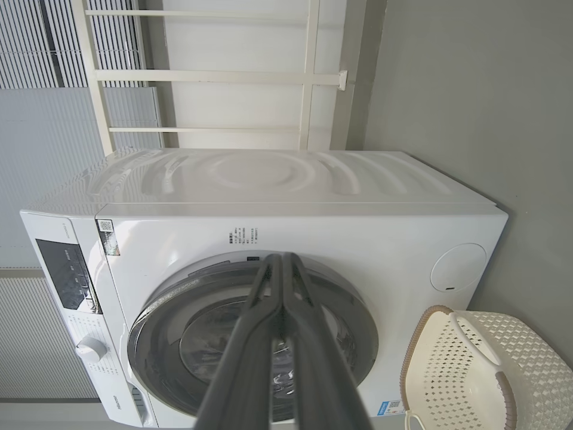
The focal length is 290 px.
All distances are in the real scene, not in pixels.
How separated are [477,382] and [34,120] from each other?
1.524 m

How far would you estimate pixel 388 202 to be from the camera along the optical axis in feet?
1.590

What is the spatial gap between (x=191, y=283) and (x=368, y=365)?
37.2 centimetres

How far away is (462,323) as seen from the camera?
1.480ft

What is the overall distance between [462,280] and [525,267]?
0.095m

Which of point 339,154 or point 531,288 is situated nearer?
point 531,288

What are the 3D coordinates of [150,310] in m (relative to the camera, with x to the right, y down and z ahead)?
(-0.212, 0.150, 0.446)

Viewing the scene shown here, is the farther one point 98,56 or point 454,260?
point 98,56

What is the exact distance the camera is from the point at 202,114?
1.043 m

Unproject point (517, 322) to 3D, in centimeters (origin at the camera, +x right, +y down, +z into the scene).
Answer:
(35.0, 16.3, 44.8)

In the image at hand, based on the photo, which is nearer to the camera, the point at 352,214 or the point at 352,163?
the point at 352,214

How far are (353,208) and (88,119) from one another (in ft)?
3.469

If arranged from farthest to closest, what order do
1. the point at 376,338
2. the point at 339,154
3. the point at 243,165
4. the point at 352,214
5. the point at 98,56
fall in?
the point at 98,56, the point at 339,154, the point at 243,165, the point at 376,338, the point at 352,214

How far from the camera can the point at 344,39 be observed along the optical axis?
40.39 inches

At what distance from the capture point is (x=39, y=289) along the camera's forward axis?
4.306ft

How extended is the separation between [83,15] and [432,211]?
1.087m

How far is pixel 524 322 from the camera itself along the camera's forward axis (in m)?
0.467

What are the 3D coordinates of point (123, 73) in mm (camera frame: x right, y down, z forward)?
(-518, -449, 891)

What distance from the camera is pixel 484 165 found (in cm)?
55.3

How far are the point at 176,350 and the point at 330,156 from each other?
0.521m

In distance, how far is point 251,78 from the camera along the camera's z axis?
0.970m

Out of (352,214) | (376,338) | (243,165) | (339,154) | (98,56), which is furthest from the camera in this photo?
(98,56)

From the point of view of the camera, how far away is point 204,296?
0.448 m
